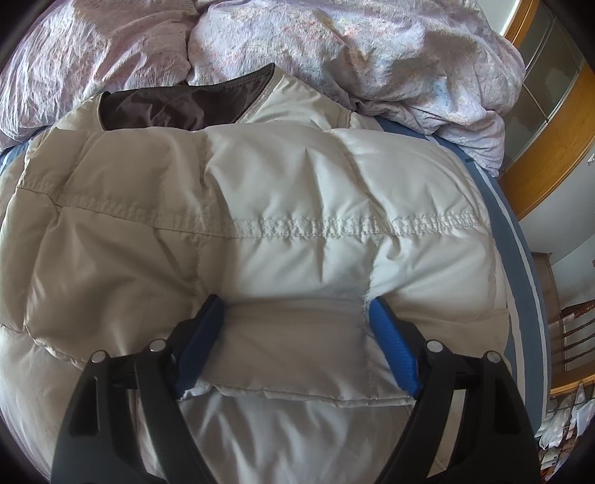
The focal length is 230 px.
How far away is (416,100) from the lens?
257 mm

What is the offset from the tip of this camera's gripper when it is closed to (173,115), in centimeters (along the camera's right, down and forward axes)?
(-11.4, -15.3, 3.4)

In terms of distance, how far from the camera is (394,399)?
0.084 meters

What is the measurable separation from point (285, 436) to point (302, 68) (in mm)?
304

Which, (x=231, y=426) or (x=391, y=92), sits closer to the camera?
(x=231, y=426)

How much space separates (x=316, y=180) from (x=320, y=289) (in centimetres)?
5.6

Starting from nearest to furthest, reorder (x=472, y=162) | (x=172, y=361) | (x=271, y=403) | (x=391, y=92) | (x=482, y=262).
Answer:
(x=172, y=361) < (x=271, y=403) < (x=482, y=262) < (x=391, y=92) < (x=472, y=162)

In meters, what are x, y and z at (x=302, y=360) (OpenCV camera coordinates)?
(0.002, 0.053, 0.094)

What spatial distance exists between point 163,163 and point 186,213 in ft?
0.117

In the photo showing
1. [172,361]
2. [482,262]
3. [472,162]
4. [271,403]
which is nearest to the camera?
[172,361]

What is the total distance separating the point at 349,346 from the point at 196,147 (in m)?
0.138

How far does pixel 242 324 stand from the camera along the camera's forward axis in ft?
0.343

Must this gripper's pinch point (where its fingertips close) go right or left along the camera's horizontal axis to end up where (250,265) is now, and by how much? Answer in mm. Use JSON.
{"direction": "left", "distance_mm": 23}

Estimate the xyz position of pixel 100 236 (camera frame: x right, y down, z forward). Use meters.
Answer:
(-0.092, -0.003, 0.078)

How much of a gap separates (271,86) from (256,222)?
0.481 ft

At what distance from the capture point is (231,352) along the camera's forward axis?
9.4 cm

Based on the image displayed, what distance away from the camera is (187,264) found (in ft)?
0.336

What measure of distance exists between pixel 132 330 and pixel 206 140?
115 millimetres

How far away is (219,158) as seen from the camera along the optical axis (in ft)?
0.383

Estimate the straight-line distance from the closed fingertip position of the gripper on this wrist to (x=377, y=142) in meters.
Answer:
0.118

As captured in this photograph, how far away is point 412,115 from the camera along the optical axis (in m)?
0.285

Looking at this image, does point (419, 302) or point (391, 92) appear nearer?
point (419, 302)

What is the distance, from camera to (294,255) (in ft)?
0.347

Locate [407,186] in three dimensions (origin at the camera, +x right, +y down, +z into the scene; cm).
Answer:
(6.6, -3.3, 12.1)

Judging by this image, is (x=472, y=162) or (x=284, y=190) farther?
(x=472, y=162)

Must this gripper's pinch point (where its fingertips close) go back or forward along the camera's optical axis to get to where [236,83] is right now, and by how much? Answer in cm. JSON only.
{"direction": "forward", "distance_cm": 5.8}

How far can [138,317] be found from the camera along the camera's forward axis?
0.268 ft
